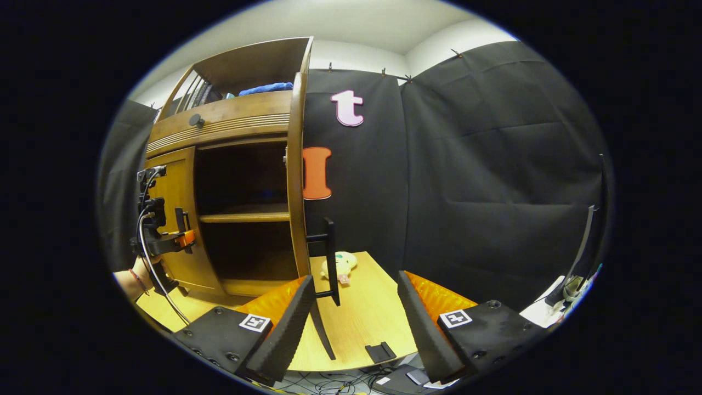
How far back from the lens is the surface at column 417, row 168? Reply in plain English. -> Seen from the camera, the surface at column 417, row 168 lies at a depth of 103.1 centimeters.
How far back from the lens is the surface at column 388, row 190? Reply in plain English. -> Seen from the camera, the surface at column 388, row 190 lies at a depth of 109.2 centimeters.
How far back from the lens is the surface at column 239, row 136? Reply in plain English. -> Seen from the camera, the surface at column 239, row 136 lies at a depth of 35.6 centimeters.
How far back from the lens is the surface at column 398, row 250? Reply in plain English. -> Seen from the camera, the surface at column 398, row 250 lies at a depth of 114.0 centimeters.
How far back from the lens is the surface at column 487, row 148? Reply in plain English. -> Seen from the camera, the surface at column 487, row 148 lies at a depth of 58.0 centimeters.
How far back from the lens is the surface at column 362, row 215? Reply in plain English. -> Seen from the camera, the surface at column 362, row 215 lies at a depth of 109.3 centimeters.
